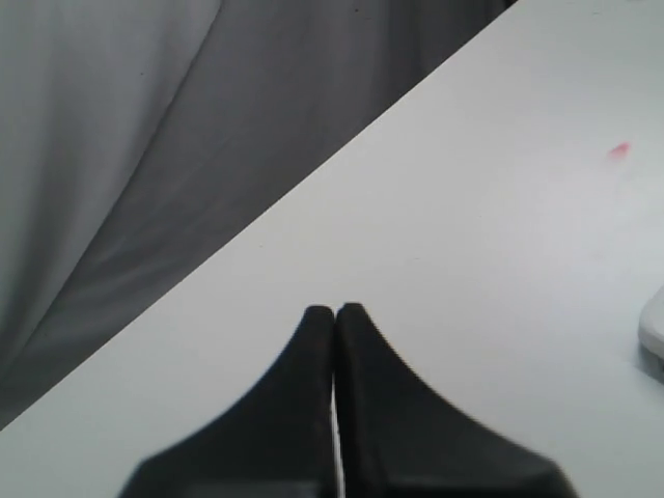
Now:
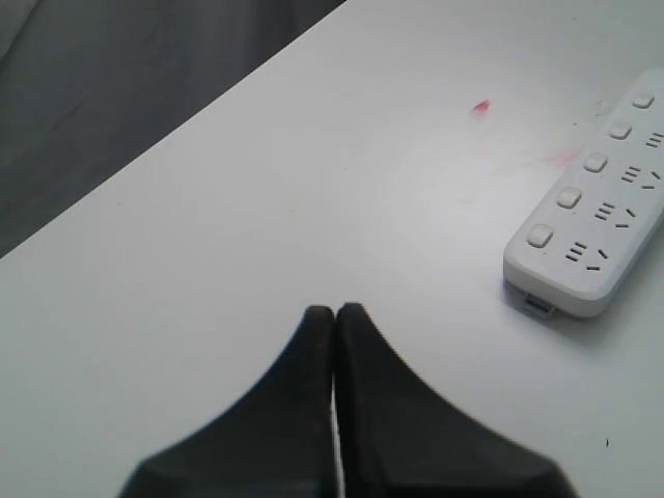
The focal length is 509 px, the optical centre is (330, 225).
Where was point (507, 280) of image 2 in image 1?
[644, 346]
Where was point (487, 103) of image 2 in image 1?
[626, 145]
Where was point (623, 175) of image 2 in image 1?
out of view
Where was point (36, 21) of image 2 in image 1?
[196, 71]
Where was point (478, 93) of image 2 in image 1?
[616, 135]
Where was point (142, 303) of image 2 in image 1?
[282, 336]
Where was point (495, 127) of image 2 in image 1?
[634, 172]
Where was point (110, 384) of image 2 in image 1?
hidden
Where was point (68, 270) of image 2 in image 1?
[222, 300]
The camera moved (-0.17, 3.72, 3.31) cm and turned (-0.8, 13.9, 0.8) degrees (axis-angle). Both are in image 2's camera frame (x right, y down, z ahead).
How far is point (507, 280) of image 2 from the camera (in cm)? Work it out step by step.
Same point in image 1: (644, 346)
Lens distortion: small
With the camera's turn undone = (644, 346) rotated by (0.8, -13.9, -0.8) degrees = (494, 323)
Shift in y = 323 - 280 = 43 px
Pixels from centre = 323 - 225 = 98 px
Depth = (focal length * move down - pixels from centre * move ahead) / shift = (509 * 3.72 - 98 * 3.31) / 43 = (1893.48 - 324.38) / 43 = 1569.1 / 43 = 36.5 cm
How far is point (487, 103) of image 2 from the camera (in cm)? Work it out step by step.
Same point in image 1: (626, 145)
Lens distortion: small
With the camera's turn undone = (626, 145) rotated by (0.8, -13.9, -0.8) degrees = (478, 143)
Shift in y = 143 - 103 = 40 px
Pixels from centre = 143 - 225 = -82 px
Depth = (focal length * move down - pixels from centre * move ahead) / shift = (509 * 3.72 - (-82) * 3.31) / 40 = (1893.48 - (-271.42)) / 40 = 2164.9 / 40 = 54.1 cm
